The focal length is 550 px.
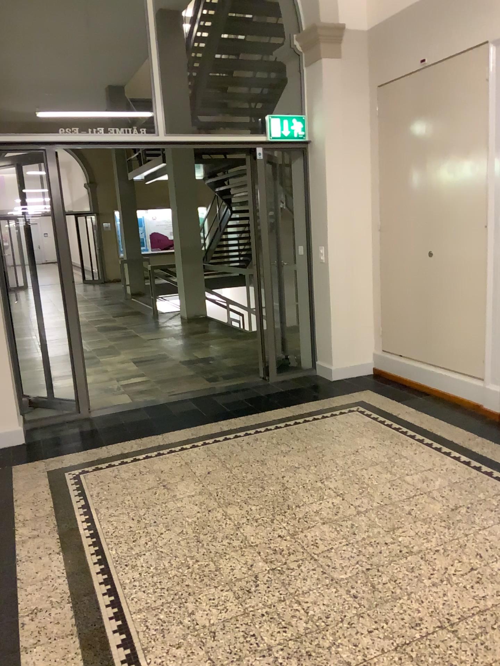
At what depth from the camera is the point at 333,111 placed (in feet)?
15.3

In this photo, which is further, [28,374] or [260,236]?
[260,236]

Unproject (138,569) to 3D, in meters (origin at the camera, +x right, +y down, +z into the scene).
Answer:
(-0.48, 1.06, 2.39)

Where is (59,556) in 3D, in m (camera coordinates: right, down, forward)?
(-0.87, 1.06, 2.53)

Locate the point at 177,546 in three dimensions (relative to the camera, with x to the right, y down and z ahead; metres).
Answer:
(-0.33, 1.02, 2.56)

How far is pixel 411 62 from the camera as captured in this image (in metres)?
4.23

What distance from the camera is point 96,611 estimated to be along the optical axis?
215cm

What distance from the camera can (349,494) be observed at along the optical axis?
9.64ft

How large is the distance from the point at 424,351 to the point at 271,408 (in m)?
1.36

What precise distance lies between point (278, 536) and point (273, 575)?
291 mm

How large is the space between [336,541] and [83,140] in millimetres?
3303

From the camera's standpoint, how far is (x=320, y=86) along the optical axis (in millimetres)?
4676

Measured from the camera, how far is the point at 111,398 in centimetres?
475

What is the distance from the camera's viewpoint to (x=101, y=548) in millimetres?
2564

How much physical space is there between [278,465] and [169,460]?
713 millimetres

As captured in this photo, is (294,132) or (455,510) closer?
(455,510)

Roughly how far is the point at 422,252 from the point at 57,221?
2.86 m

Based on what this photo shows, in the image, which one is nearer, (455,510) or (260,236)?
(455,510)

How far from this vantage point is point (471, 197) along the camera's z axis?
387cm

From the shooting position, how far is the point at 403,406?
4246 mm

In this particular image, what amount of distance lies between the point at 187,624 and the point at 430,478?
5.25 ft

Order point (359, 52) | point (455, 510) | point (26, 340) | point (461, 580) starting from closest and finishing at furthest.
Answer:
point (461, 580)
point (455, 510)
point (26, 340)
point (359, 52)

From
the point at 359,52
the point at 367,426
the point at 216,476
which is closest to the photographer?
the point at 216,476
